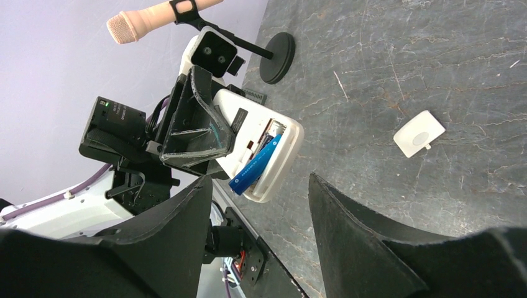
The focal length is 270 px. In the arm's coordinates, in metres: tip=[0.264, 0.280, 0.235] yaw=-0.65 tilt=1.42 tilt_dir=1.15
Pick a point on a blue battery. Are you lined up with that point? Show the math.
Blue battery: pixel (255, 166)
Spot straight below the gripper: (272, 183)
Gap right in the picture: about -0.005 m
Gap up in the picture: about 0.010 m
Picture right, in the arm's axes = (cos(yaw), sin(yaw)) = (cos(-0.65), sin(-0.65)) = (0.796, -0.605)
Picture up, in the arm's axes = (-sin(yaw), cos(yaw)) = (0.605, 0.796)
Move = gap right * picture right + gap up * picture up = -0.005 * (0.796, -0.605) + 0.010 * (0.605, 0.796) = (0.002, 0.011) m
Goal = tip + move = (0.264, 0.280) + (0.002, 0.011) = (0.266, 0.291) m
Distance to move = sqrt(0.002^2 + 0.011^2) = 0.011 m
Lined up (within 0.02 m)? 0.011 < 0.02, so yes
